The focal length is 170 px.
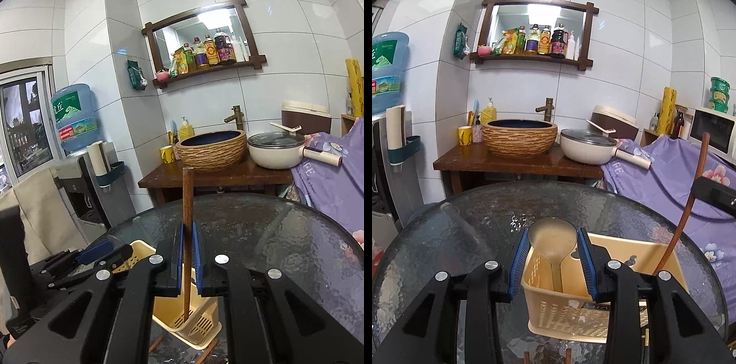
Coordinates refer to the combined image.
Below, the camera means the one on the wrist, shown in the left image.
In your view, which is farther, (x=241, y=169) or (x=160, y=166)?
(x=160, y=166)

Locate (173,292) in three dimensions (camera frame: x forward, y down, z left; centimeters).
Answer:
(6.3, 4.7, 0.4)

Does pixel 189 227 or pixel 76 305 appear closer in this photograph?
pixel 76 305

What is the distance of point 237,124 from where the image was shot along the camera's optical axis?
97.8cm

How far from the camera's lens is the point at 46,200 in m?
0.852

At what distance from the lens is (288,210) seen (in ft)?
1.442

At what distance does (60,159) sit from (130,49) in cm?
88.9

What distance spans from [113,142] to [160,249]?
3.399ft

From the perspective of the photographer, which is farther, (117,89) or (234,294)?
(117,89)

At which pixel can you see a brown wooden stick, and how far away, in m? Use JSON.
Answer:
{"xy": [188, 196], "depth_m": 0.120}

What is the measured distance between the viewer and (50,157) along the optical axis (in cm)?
92.5

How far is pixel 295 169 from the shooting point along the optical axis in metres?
0.632

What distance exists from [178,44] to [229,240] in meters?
1.250

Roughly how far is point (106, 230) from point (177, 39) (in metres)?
1.370

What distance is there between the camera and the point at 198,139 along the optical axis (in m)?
1.053

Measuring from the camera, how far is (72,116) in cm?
76.0

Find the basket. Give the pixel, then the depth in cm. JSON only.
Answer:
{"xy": [187, 322], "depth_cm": 11.6}

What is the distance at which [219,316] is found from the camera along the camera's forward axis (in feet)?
0.752

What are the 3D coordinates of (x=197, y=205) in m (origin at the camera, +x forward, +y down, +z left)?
(0.601, 0.083, -0.053)
